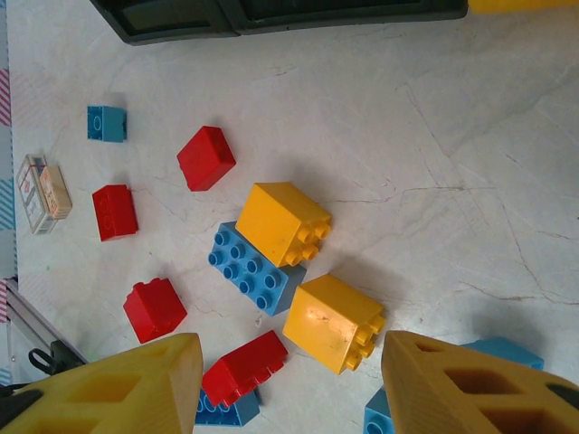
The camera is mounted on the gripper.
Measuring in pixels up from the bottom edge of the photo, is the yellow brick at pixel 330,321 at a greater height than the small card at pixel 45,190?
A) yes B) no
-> B
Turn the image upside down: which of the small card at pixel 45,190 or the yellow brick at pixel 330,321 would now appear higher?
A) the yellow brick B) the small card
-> A
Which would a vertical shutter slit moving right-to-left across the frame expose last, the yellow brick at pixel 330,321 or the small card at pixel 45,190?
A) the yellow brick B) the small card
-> B
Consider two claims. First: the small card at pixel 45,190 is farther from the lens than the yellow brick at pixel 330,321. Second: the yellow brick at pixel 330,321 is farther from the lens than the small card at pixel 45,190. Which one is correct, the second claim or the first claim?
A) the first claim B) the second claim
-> A
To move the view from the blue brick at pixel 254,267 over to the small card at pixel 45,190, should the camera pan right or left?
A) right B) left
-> B
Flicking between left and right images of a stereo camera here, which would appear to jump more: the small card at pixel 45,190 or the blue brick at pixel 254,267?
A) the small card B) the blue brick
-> B
